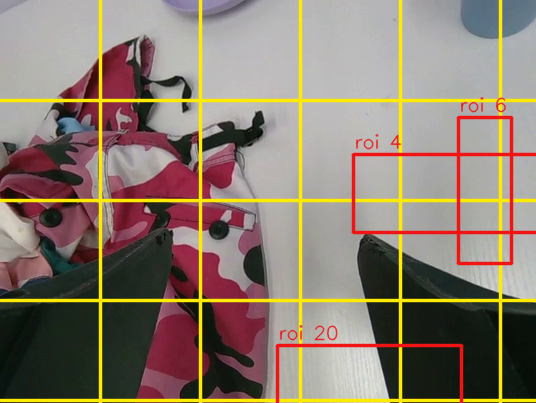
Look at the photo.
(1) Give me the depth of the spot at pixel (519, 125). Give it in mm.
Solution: 271 millimeters
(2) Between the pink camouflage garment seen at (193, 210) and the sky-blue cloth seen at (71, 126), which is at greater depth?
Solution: The sky-blue cloth
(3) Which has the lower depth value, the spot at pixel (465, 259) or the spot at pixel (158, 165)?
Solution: The spot at pixel (465, 259)
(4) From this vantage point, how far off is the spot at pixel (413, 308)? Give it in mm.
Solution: 94 millimeters
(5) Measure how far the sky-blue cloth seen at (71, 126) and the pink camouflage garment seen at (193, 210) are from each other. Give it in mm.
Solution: 214 millimeters
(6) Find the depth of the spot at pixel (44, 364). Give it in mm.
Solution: 66 millimeters
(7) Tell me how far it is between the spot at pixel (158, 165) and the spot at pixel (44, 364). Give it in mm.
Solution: 301 millimeters
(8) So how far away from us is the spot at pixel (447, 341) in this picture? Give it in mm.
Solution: 76 millimeters
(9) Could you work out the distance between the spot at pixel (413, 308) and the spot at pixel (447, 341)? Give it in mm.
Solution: 18 millimeters
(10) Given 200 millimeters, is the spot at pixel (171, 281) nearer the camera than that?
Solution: Nope
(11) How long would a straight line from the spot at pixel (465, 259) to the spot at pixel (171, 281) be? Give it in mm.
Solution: 264 millimeters
